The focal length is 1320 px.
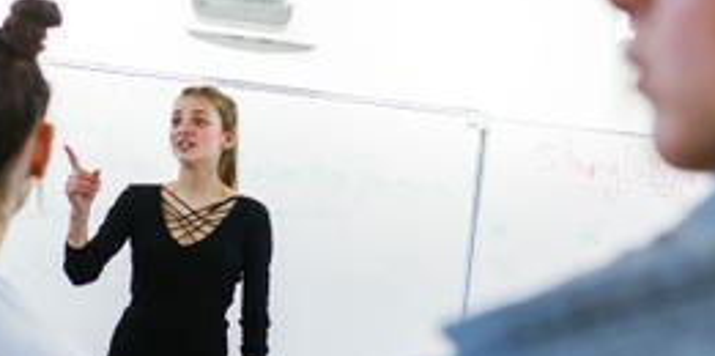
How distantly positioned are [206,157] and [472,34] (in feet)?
6.56

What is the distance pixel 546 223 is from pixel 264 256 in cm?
189

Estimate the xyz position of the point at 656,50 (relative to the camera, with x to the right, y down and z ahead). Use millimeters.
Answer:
(120, -51, 531)

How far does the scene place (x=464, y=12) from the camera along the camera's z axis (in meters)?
5.22

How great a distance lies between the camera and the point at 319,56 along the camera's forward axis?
202 inches

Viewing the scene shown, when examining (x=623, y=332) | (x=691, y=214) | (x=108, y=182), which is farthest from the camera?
(x=108, y=182)

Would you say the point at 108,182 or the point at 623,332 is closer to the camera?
the point at 623,332

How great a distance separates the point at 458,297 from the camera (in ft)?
16.4

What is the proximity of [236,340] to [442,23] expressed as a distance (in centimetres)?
149

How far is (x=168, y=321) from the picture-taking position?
3.28 m

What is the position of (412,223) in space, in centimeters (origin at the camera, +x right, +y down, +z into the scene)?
(21, 17, 498)

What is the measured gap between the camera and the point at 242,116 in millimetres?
4975

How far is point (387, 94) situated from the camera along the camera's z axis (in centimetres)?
512

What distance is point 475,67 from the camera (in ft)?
17.0

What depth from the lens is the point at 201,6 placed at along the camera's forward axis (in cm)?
476

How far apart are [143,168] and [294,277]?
0.70 meters

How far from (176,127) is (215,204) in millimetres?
243

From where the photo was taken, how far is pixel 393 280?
4955 millimetres

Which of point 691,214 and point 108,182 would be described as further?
point 108,182

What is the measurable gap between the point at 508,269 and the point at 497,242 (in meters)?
0.11

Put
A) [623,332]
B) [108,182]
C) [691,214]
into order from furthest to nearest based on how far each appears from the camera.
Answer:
[108,182], [691,214], [623,332]

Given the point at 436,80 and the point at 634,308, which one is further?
the point at 436,80

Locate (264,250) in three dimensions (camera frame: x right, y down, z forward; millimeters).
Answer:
(-243, 189, 3434)
